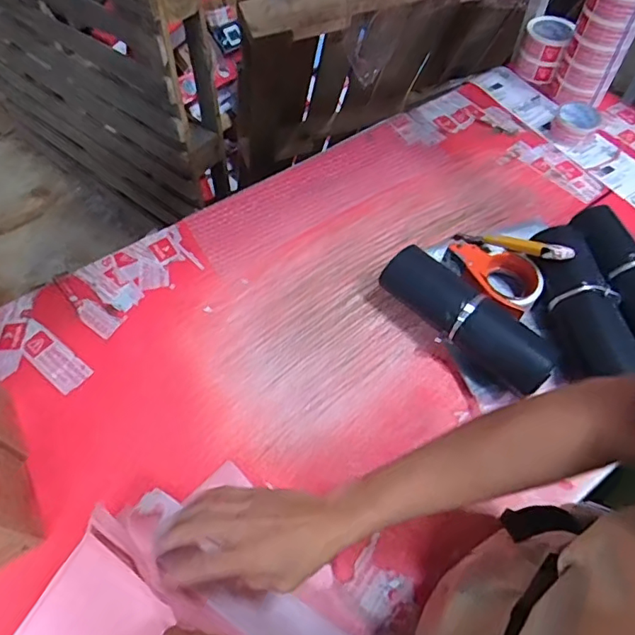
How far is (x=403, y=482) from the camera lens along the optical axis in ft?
1.540

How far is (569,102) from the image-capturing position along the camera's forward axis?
3.458ft

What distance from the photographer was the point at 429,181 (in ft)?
3.160

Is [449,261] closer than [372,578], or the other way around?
[372,578]

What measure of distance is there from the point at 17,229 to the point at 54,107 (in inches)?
19.62

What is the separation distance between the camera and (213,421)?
71.9cm

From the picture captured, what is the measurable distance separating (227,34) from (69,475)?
4.890 ft

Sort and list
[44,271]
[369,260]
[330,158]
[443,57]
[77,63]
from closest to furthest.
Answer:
[369,260] → [330,158] → [443,57] → [77,63] → [44,271]

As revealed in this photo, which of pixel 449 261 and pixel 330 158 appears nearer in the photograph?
pixel 449 261

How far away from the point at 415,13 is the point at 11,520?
1.042 metres

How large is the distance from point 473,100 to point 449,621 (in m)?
0.967

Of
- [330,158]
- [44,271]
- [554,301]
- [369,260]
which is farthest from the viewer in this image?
[44,271]

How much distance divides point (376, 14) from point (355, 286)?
56.0 centimetres

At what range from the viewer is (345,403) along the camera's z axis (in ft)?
2.427

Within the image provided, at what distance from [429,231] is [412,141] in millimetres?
235

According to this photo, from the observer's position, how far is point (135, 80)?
1283mm

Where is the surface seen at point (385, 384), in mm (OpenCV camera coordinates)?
(97, 93, 757)

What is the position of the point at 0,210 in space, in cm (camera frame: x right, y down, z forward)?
(-124.4, -42.3, 202.9)

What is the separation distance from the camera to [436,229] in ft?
2.979

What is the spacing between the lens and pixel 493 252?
0.830 metres

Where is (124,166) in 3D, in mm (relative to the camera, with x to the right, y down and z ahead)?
(-646, -509, 1707)

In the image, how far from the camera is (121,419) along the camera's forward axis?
0.722 meters

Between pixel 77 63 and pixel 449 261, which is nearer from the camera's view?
pixel 449 261
